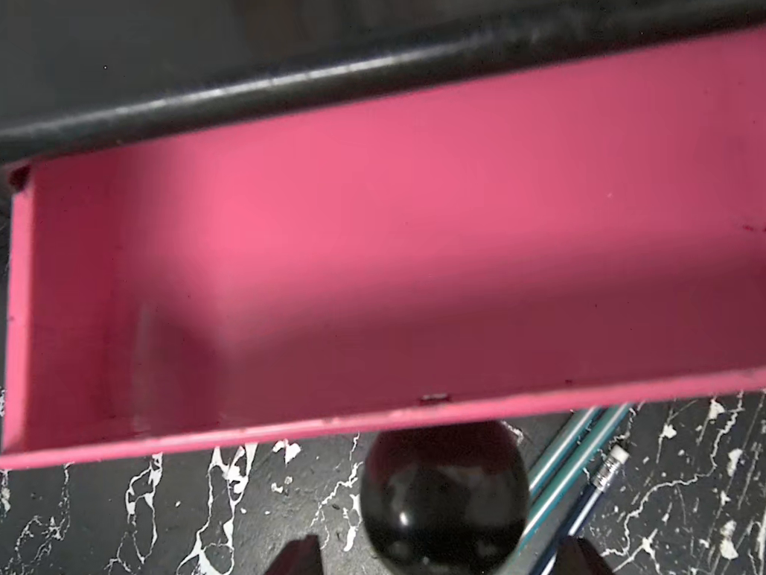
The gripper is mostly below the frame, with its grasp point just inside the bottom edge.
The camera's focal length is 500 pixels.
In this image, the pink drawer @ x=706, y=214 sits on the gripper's right.
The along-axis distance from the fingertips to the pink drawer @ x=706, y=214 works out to 1.5 in.
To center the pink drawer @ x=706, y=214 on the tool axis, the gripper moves 2.2 in right and 2.1 in up.
